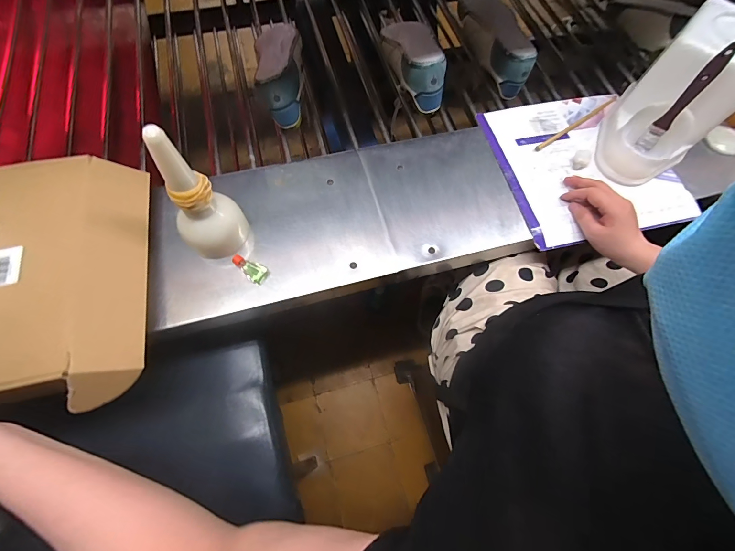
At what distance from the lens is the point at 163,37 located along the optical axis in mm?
1032

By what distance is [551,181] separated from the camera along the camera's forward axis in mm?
562

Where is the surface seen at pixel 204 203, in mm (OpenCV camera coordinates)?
(-203, -90, 412)

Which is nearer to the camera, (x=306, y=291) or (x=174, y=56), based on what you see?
(x=306, y=291)

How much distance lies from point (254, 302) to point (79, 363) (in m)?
0.194

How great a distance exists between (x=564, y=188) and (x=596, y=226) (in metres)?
0.093

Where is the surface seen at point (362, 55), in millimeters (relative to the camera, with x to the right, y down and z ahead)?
(-15, -741, 1114)

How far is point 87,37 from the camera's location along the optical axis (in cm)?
95.2

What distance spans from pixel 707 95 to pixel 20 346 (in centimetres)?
93.1

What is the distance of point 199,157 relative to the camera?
1.247m

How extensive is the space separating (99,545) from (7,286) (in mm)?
316

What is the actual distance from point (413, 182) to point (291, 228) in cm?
21.4

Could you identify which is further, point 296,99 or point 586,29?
point 586,29

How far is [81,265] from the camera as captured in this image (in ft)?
1.356

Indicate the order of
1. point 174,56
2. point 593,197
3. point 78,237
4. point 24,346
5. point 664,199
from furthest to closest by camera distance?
point 174,56 → point 664,199 → point 593,197 → point 78,237 → point 24,346

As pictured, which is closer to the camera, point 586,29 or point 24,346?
point 24,346

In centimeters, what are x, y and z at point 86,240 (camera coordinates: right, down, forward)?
(-36.1, -4.5, 42.5)

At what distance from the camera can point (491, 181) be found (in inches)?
22.32

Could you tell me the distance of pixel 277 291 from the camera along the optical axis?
18.54 inches

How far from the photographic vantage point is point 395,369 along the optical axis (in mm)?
1125

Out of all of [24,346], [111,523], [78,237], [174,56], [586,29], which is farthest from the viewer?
[174,56]

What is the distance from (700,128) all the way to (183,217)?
774 millimetres

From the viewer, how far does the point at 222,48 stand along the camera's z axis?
1140mm
